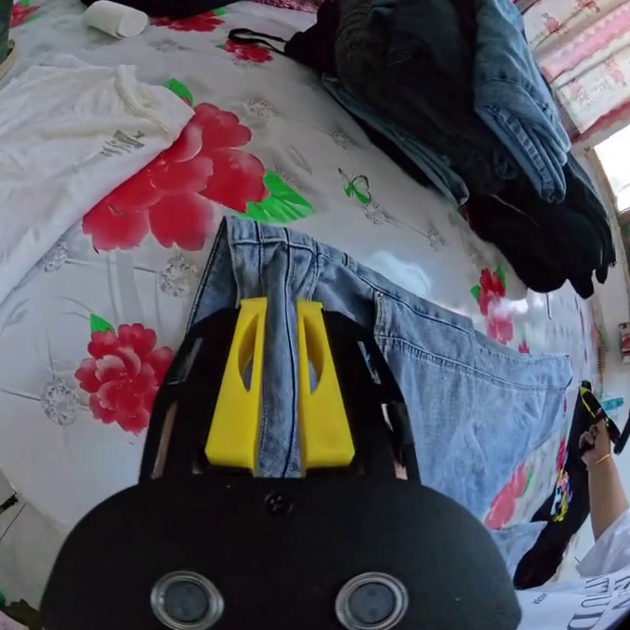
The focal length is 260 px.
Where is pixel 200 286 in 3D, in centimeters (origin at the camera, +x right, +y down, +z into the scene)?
(-12.0, -2.9, 25.5)

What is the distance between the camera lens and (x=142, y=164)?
233mm

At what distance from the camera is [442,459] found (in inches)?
13.63

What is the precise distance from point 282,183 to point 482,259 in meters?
0.515

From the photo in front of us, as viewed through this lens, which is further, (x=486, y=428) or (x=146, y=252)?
(x=486, y=428)

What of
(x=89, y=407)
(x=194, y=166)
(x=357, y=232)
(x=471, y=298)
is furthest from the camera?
(x=471, y=298)

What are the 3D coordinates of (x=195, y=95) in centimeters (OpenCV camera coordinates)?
(-17.6, -33.9, 28.4)

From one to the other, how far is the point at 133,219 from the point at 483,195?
0.717m

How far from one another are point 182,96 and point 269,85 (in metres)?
0.170

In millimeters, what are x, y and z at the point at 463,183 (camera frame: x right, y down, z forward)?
(328, -276, 473)

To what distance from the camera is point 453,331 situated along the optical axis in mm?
402

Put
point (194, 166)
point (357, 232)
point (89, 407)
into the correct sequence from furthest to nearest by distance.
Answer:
point (357, 232), point (194, 166), point (89, 407)

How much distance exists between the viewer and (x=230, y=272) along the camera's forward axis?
264mm

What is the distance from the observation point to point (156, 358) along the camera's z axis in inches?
8.90

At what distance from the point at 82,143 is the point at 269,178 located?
10.00 inches

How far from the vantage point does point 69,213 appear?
18.0 cm

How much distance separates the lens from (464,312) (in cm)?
47.6

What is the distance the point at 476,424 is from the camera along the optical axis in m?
0.417

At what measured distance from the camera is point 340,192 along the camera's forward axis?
1.228 ft

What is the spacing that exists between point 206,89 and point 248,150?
5.99 inches

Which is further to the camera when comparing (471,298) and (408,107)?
(471,298)

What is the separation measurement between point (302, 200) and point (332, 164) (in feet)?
0.348

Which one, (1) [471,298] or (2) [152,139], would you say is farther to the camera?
(1) [471,298]
